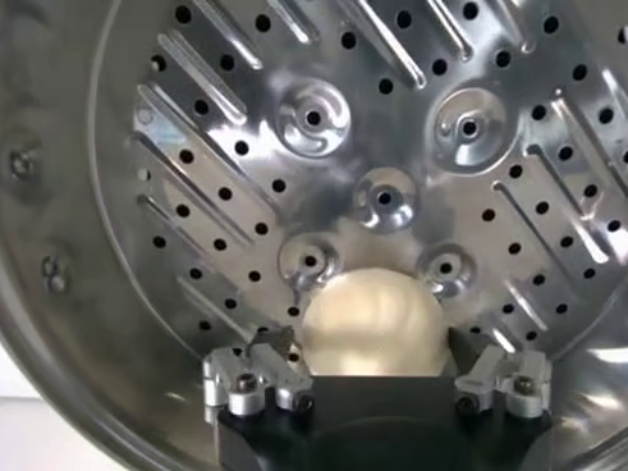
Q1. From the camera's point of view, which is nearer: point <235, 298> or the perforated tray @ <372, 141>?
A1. The perforated tray @ <372, 141> is closer to the camera.

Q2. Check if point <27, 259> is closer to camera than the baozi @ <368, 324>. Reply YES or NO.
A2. YES.

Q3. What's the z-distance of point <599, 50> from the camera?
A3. The camera is 170 mm from point <599, 50>.

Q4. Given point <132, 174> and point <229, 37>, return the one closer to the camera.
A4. That's point <229, 37>.

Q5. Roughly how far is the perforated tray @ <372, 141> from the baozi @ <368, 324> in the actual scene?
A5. 96 mm or so.

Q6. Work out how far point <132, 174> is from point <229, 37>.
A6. Somewhere around 81 mm.

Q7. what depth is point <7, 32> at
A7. The depth is 144 mm.

